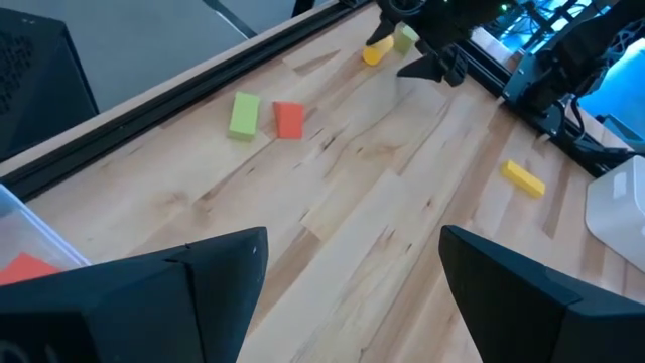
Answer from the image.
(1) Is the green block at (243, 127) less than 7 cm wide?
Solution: Yes
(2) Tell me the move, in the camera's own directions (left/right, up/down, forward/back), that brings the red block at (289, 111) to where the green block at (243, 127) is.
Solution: Left: 5.1 cm, down: 2.6 cm, back: 3.3 cm
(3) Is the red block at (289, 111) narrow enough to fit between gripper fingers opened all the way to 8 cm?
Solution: Yes
